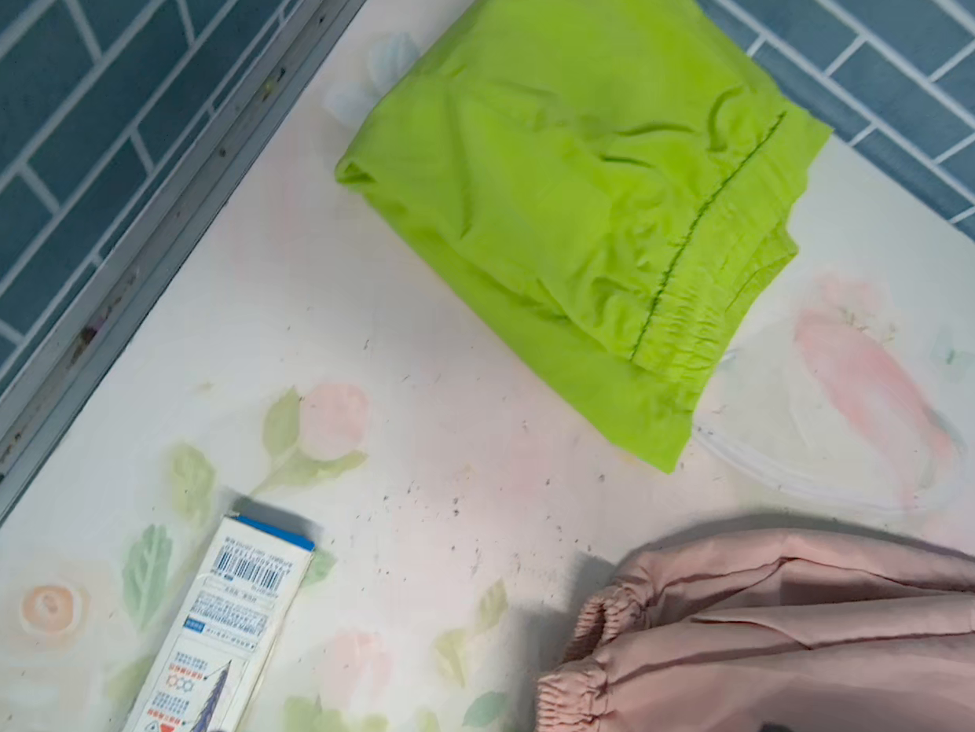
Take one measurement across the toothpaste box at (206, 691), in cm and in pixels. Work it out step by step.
Real size ~ 4.8 cm
Endpoints: (152, 665), (244, 709)
Size in the image = sqrt((244 - 152)**2 + (709 - 665)**2) = 102 px
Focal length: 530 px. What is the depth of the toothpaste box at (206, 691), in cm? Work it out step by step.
Depth = focal length * real size / size in the image = 530 * 4.8 / 102 = 24.9 cm
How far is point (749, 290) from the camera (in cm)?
39.1
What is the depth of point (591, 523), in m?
0.34
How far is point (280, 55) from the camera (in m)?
0.36
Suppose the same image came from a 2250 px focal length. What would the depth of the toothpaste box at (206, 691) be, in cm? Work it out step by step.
Depth = focal length * real size / size in the image = 2250 * 4.8 / 102 = 105.9 cm
